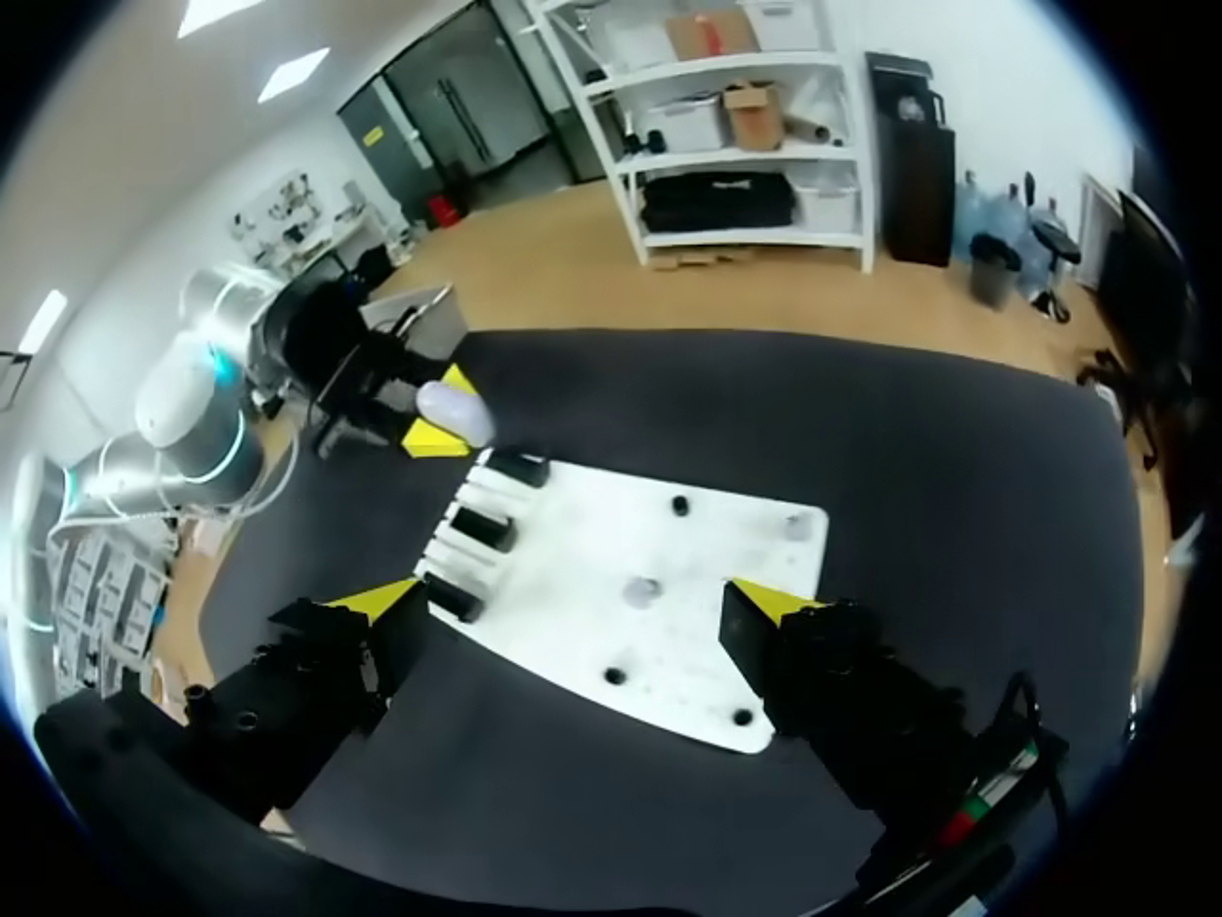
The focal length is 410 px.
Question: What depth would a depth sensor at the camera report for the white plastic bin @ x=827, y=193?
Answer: About 1244 mm.

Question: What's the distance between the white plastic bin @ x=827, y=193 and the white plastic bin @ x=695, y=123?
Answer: About 627 mm.

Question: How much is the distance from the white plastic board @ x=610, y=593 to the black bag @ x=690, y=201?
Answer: About 1922 mm.

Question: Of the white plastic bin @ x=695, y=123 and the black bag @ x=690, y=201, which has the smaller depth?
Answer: The white plastic bin.

